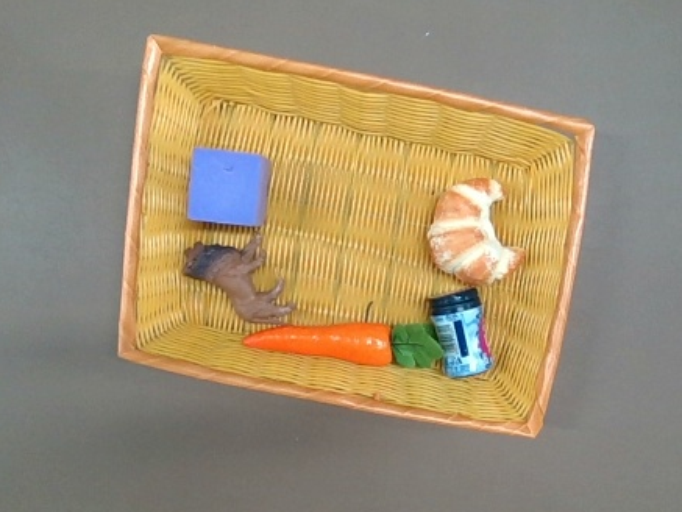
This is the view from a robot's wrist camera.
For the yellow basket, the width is 38.9 cm.
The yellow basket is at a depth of 50.4 cm.
